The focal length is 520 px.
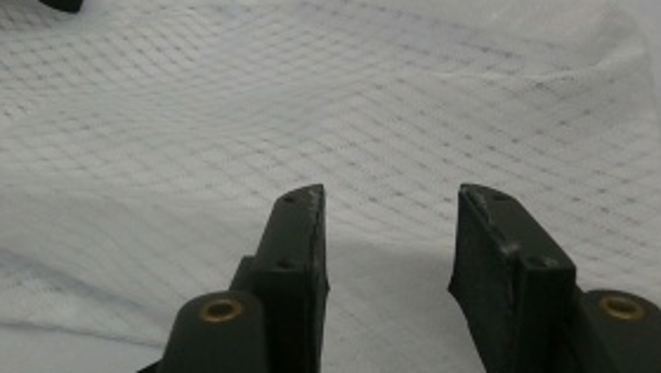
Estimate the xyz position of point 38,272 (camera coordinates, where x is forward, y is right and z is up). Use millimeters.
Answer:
(179, -99, -30)

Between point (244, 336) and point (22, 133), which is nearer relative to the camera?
point (244, 336)

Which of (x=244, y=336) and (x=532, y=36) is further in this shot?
(x=532, y=36)

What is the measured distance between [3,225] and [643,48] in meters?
0.23

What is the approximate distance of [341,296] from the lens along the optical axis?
15.0cm

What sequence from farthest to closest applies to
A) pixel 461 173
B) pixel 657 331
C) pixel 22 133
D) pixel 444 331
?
pixel 22 133, pixel 461 173, pixel 444 331, pixel 657 331

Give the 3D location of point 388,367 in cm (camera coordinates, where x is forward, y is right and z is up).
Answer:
(13.6, 1.6, -4.9)

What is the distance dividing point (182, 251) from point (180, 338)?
0.344 ft

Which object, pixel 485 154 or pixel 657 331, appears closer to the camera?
pixel 657 331

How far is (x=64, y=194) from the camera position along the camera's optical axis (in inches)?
7.32

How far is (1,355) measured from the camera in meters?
0.17

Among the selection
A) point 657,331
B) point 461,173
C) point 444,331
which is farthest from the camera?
point 461,173

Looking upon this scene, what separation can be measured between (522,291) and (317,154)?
11.5 centimetres

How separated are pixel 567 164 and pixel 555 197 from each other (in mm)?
13

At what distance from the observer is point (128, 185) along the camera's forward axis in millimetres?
190

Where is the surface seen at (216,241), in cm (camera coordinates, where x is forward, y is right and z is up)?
(16.7, -3.6, -1.8)

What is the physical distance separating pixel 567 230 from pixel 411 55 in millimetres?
89

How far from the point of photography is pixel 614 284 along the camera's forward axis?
0.12 metres

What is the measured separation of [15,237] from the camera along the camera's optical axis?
0.18m

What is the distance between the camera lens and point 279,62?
0.21 metres

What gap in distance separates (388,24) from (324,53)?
2.7 cm

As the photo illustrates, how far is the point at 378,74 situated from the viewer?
192 millimetres

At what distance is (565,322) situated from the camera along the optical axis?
7.1 cm
